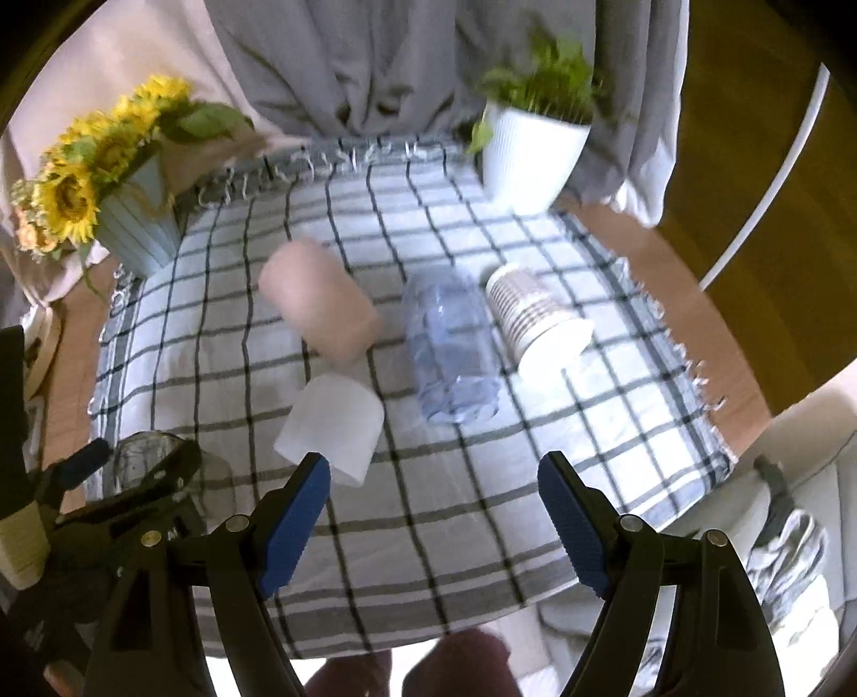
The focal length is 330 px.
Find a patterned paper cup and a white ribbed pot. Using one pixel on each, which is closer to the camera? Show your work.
Patterned paper cup: pixel (546, 335), depth ≈ 24.1 cm
White ribbed pot: pixel (531, 156), depth ≈ 32.4 cm
Depths: 24.1 < 32.4
Answer: patterned paper cup
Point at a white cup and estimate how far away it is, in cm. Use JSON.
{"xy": [335, 417], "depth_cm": 20.2}
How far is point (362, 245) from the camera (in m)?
0.357
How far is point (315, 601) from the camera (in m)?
0.188
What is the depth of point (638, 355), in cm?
31.3
